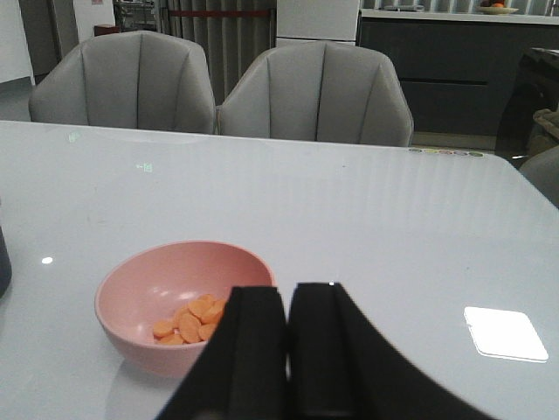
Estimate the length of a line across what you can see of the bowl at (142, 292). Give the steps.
Physical size ≈ 13.2 cm
Edge pixels: (119, 352), (227, 243)
Apparent size = sqrt((227 - 119)^2 + (352 - 243)^2) = 153 px
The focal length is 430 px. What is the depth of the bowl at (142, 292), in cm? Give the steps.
Depth = focal length * physical size / apparent size = 430 * 13.2 / 153 = 37.1 cm
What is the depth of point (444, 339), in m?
0.382
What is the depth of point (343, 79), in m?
1.122
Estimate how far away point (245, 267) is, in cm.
38.8
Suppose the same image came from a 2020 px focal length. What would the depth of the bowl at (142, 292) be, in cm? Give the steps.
Depth = focal length * physical size / apparent size = 2020 * 13.2 / 153 = 174.3 cm
